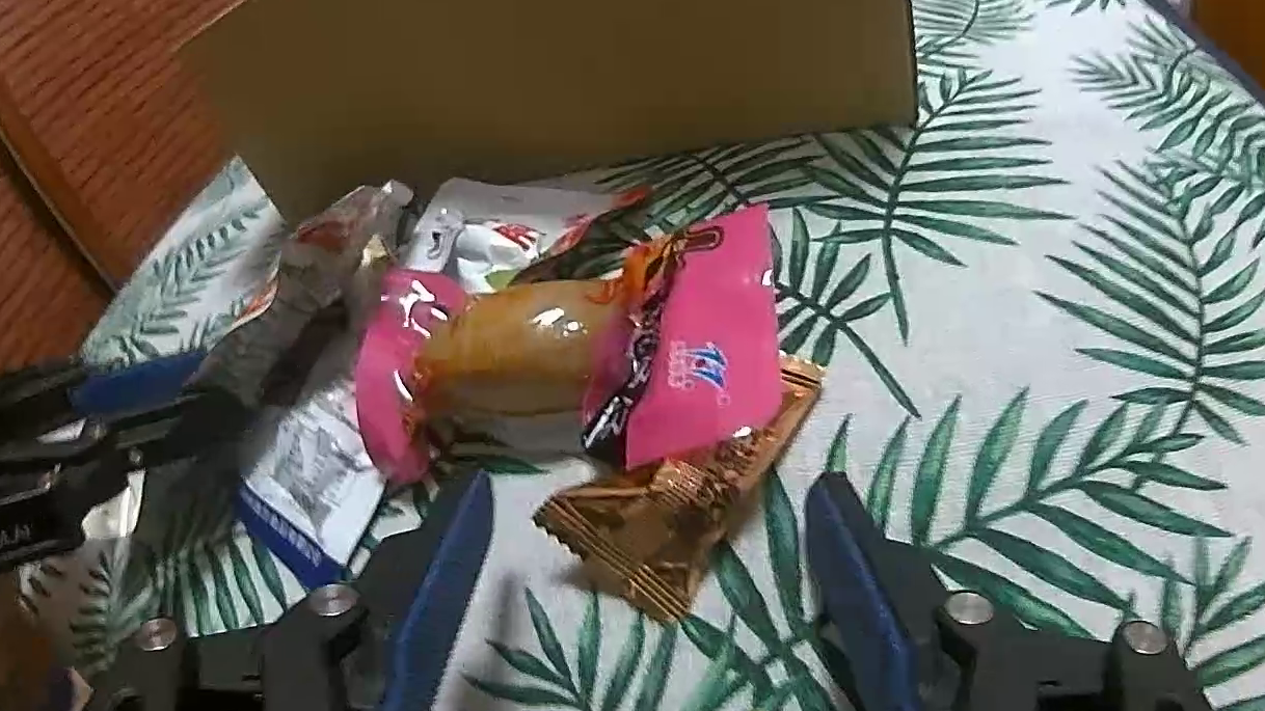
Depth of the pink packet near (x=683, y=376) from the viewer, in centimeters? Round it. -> The camera is separated from the pink packet near (x=683, y=376) by 13 cm.
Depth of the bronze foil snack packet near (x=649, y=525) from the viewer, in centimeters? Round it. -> The camera is separated from the bronze foil snack packet near (x=649, y=525) by 12 cm.
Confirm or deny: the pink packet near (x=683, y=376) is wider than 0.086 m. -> No.
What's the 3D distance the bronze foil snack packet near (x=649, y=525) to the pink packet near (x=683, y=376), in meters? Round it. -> The 3D distance between the bronze foil snack packet near (x=649, y=525) and the pink packet near (x=683, y=376) comes to 0.03 m.
